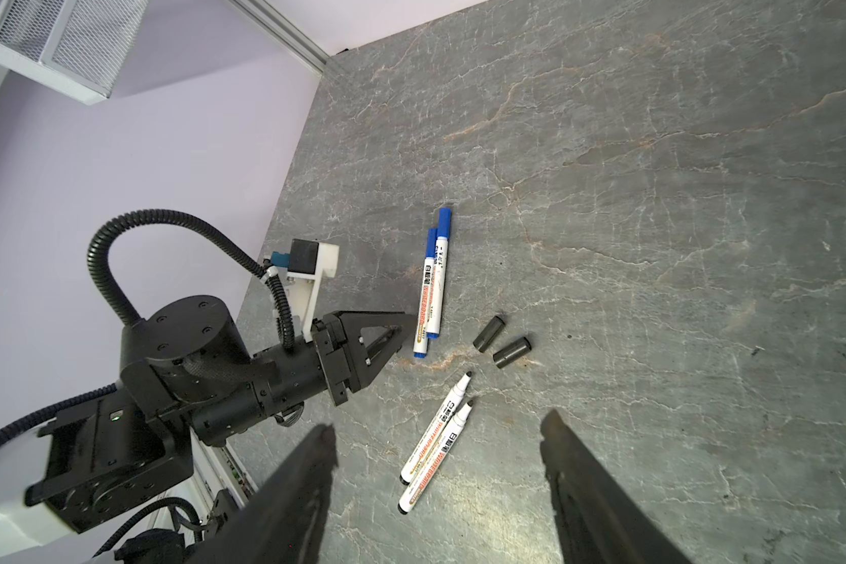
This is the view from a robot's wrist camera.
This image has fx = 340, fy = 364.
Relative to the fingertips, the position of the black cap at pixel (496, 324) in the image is higher.
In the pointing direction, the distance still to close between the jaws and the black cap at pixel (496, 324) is 19.4 cm.
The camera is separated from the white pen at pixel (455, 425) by 32.0 cm.
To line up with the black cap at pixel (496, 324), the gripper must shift right.
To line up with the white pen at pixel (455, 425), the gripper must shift right.
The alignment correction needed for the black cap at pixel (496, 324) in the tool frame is 5.6 cm to the right and 11.7 cm down.
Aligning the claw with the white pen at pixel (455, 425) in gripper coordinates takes 1.8 cm to the right and 19.5 cm down.
